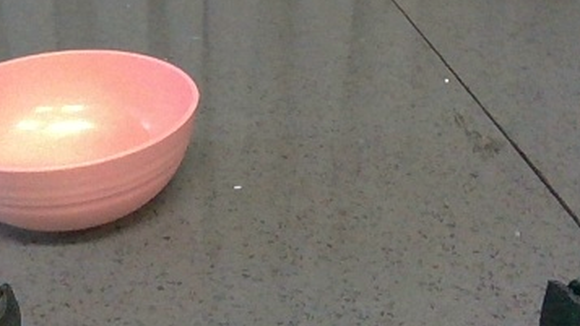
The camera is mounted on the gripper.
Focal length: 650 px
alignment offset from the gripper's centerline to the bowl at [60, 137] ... Left 9.8 cm, down 11.5 cm.
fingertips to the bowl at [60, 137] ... 30.4 cm.
